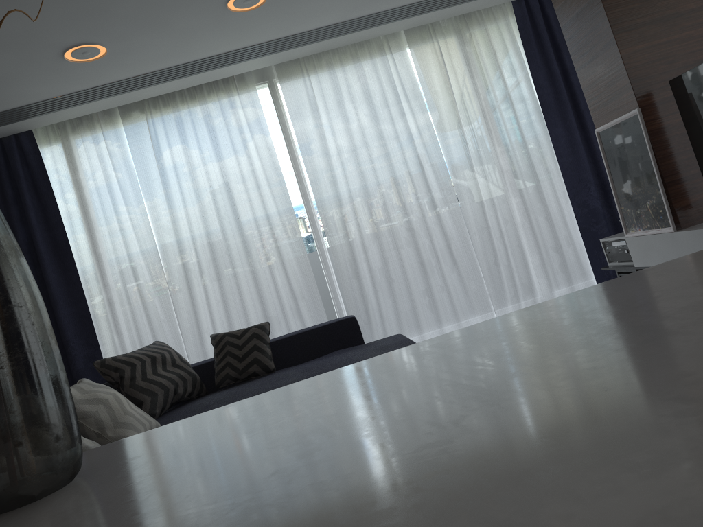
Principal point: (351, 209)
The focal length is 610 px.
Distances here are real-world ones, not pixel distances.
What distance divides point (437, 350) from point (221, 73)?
4.43 metres

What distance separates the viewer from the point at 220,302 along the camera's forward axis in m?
4.76

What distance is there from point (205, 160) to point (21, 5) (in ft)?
6.59

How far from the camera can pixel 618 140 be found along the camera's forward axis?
11.8 feet

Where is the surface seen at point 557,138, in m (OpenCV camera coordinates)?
(1.71, -0.59, 5.04)

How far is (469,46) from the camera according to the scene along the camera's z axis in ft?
16.7

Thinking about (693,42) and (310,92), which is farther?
(310,92)

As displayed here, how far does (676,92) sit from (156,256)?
3727 millimetres

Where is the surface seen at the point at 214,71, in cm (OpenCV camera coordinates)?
(-104, -106, 462)

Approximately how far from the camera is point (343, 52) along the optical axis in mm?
5014

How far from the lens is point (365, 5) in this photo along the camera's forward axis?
4.28m

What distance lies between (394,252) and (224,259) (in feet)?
4.43

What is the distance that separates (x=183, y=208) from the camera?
15.8ft

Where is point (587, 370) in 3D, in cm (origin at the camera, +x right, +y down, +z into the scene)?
(15, 10, 38)

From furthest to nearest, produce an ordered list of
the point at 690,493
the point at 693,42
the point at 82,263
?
the point at 82,263
the point at 693,42
the point at 690,493

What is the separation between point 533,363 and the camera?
434mm

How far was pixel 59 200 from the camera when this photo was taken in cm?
476

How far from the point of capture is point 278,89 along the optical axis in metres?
5.06

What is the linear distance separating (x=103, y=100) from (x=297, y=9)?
1.67 m

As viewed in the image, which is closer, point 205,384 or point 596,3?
point 596,3

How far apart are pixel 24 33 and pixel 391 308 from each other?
3108mm

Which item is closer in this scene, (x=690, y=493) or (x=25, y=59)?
(x=690, y=493)

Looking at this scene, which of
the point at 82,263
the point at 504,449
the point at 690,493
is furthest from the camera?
the point at 82,263
